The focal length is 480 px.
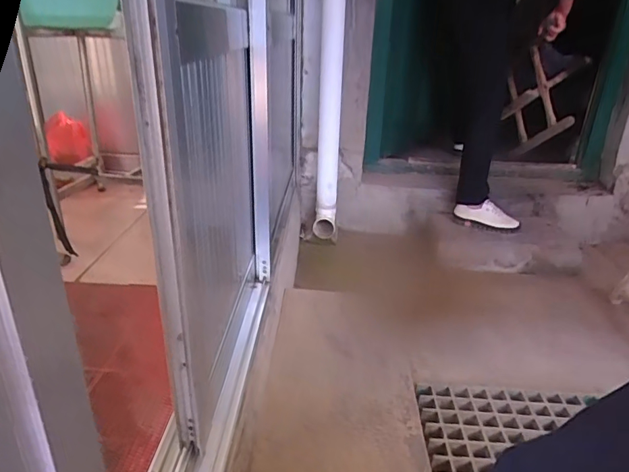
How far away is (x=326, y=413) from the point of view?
34.15 inches

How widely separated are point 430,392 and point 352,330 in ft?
0.708

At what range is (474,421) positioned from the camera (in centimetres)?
95.6

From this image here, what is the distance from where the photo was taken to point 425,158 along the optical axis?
1880 millimetres

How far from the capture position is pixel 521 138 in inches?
78.14

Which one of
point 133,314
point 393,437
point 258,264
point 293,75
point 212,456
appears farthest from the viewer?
point 293,75

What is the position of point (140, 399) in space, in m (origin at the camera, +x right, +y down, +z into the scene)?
(-0.276, 0.260, 0.763)

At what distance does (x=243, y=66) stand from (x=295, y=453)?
0.704m

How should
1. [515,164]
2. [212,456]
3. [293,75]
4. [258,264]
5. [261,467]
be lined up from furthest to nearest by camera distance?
[515,164], [293,75], [258,264], [261,467], [212,456]

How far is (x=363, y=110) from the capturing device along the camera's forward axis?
66.21 inches

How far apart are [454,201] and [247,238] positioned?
0.956 m

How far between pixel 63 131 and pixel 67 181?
0.258 metres

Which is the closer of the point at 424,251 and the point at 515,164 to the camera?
the point at 424,251

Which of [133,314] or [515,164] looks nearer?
[133,314]

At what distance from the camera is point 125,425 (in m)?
0.723

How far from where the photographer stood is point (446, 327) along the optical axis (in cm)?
125.5

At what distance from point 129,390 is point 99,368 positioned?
99 mm

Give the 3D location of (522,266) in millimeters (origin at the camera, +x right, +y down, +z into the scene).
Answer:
(688, 99, 1588)

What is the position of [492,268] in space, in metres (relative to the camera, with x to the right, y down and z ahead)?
(0.598, 0.110, 1.618)

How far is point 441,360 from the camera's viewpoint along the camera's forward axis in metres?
1.189

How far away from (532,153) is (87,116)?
5.375 ft

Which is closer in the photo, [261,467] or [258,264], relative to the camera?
[261,467]

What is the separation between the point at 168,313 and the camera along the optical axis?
57.5 centimetres
